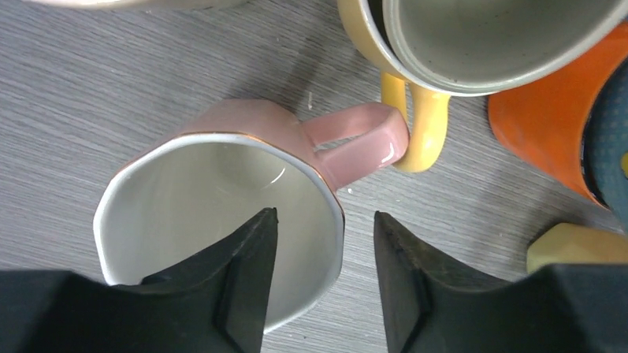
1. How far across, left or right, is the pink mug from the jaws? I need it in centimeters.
left: 5.3 cm
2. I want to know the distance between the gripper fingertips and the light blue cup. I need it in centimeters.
12.2 cm
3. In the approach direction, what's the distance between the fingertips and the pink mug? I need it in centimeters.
6.4 cm
